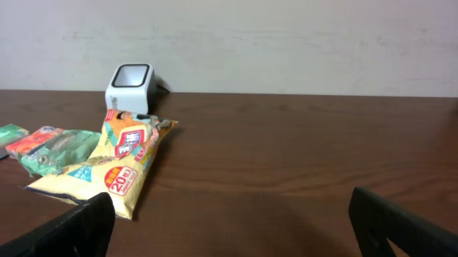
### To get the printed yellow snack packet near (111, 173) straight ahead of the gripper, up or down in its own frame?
Move down.

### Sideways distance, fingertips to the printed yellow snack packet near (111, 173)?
Best guess: 145mm to the left.

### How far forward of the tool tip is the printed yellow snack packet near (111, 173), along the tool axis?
166mm in the pointing direction.

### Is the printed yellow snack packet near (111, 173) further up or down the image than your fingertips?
In the image, the printed yellow snack packet near (111, 173) appears further up.

